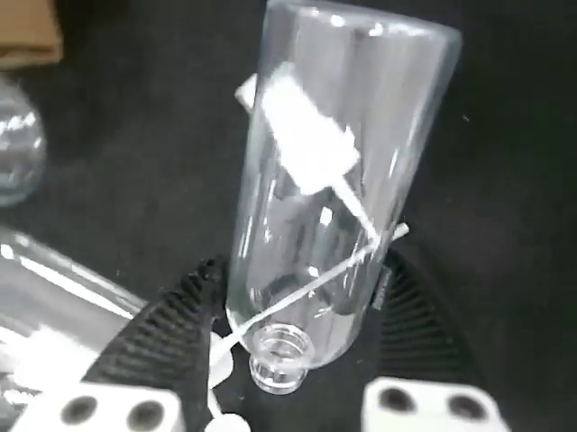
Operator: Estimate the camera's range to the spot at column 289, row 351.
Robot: Approximately 11.9 centimetres.
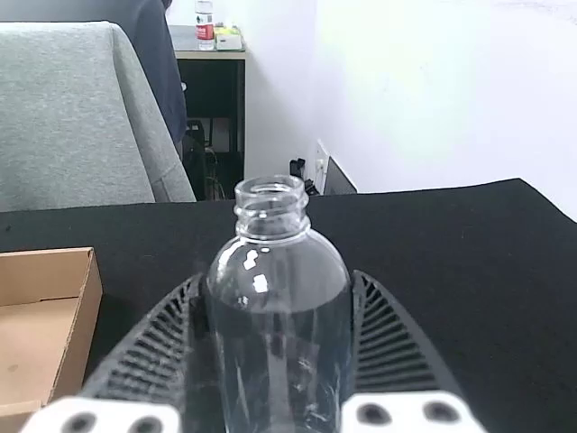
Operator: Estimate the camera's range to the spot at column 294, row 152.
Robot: Approximately 143.5 centimetres.
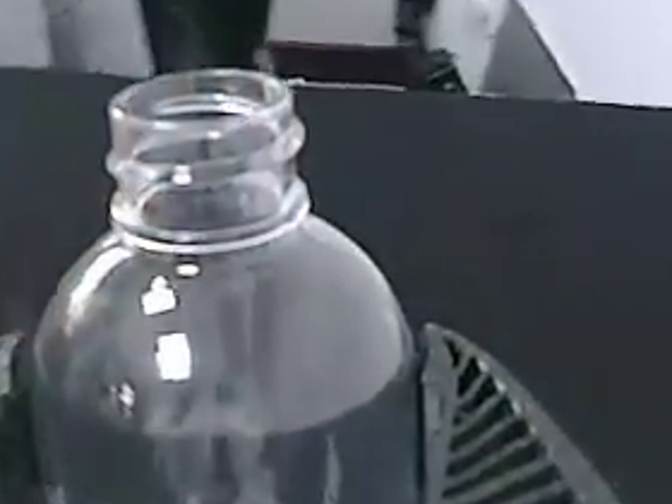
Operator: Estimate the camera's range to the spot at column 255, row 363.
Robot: Approximately 11.0 centimetres.
